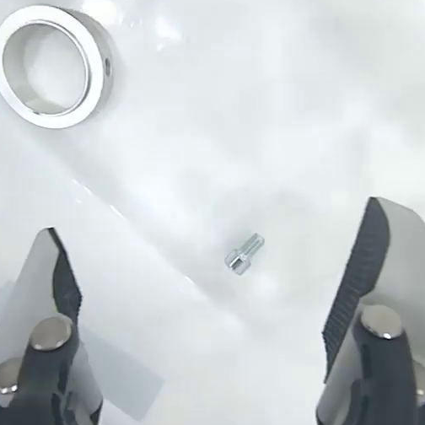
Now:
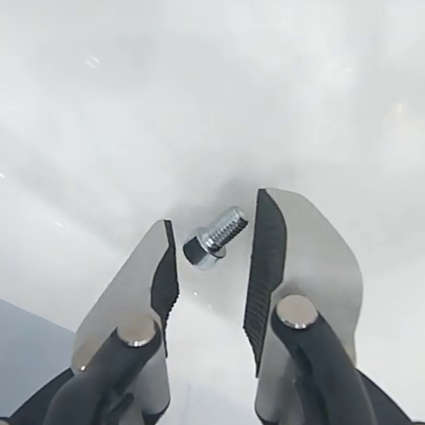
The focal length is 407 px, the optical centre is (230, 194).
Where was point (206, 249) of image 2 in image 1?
[233, 261]
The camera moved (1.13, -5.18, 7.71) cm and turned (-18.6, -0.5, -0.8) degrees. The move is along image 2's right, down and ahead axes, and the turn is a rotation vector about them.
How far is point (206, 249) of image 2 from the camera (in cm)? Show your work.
Match in image 1: (233, 261)
Lens distortion: small
Without the rotation = (233, 261) rotated by (18.6, 0.5, 0.8) degrees = (237, 128)
Disparity in y = 128 - 249 = -121 px
Pixels from centre = 128 - 194 = -66 px
Depth = (focal length * move down - pixels from centre * move ahead) / disparity = (407 * (-5.18) - (-66) * 7.71) / (-121) = (-2108.26 - (-508.86)) / (-121) = -1599.4 / (-121) = 13.2 cm
